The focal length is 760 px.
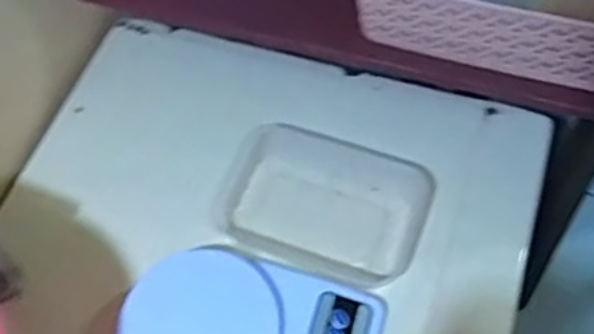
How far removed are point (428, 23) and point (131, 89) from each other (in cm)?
32.4

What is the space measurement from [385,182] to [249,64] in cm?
18.1

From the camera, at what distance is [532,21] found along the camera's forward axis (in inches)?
22.19

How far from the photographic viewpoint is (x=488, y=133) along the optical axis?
71.9 centimetres

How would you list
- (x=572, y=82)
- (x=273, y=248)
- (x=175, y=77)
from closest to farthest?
(x=572, y=82) < (x=273, y=248) < (x=175, y=77)

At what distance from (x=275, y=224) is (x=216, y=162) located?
0.275 ft

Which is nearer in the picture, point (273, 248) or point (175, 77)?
point (273, 248)

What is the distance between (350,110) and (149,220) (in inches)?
8.51

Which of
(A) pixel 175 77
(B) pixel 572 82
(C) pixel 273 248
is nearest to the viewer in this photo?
(B) pixel 572 82

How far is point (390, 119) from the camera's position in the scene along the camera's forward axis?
728 mm

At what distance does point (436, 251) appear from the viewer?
68.0 cm

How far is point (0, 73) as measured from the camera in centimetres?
73.7

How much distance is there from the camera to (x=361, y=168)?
2.327 feet

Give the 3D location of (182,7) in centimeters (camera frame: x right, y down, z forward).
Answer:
(-11.0, -15.3, 72.2)

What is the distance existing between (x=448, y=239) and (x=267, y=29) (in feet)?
0.81

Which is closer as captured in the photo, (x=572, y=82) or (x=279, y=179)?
(x=572, y=82)

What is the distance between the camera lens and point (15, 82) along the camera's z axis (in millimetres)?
748

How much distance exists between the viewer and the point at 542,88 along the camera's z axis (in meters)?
0.62

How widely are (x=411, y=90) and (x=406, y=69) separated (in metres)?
0.08

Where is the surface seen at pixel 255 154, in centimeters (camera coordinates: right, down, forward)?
(-3.9, -1.2, 70.5)

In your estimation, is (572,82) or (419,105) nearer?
(572,82)

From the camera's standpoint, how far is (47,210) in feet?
2.36

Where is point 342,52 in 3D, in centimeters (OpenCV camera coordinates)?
(4.0, -10.1, 66.7)
